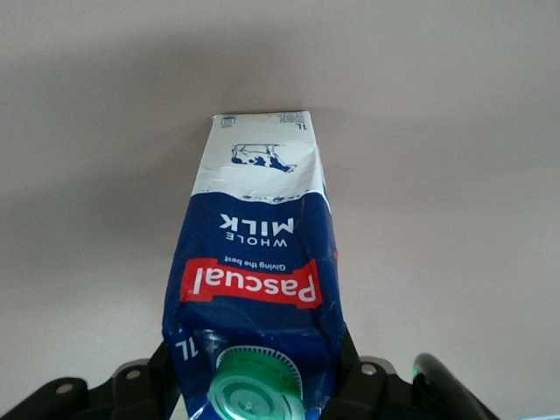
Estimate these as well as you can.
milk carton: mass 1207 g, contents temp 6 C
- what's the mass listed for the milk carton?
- The milk carton's mass is listed as 1207 g.
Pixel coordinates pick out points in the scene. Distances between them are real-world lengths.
- Based on this photo, what's the distance between pixel column 402, row 296 and pixel column 542, row 190? Tell me briefly.
- Estimated: 7.1 inches.
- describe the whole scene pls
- A blue and white carton of Pascual whole milk with a green screw cap is between the black jaws of a gripper. The label reads upside down from this view, with the cap end nearest the camera. Behind it is a plain, pale surface with soft shadows.
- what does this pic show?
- A 1L Pascual whole milk carton with a green cap, seen upside down between black gripper jaws against a plain light background.
- What depth would a depth sensor at the camera report for the carton near column 255, row 280? Tell me briefly.
- 4.9 inches from the camera.
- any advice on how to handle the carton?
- Grip gently, don't crush the sides.
